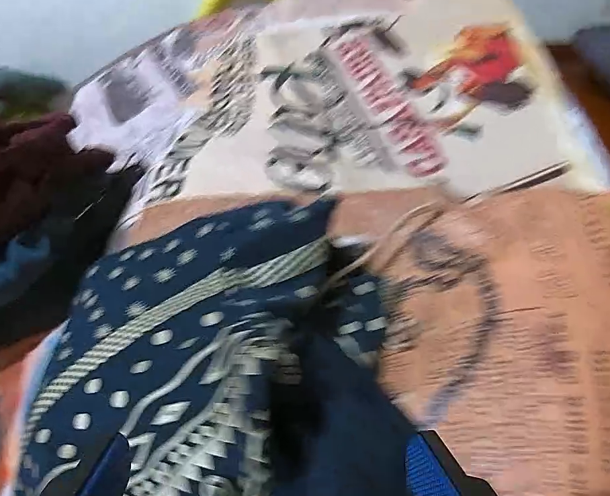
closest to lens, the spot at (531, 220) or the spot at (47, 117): the spot at (531, 220)
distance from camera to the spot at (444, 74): 45 cm
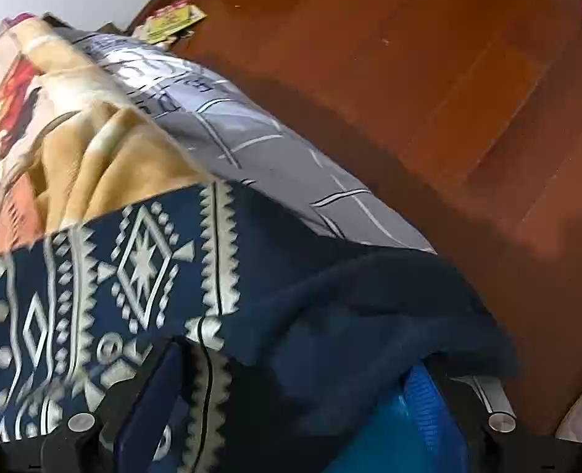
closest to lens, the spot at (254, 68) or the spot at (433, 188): the spot at (433, 188)
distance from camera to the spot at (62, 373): 12 cm
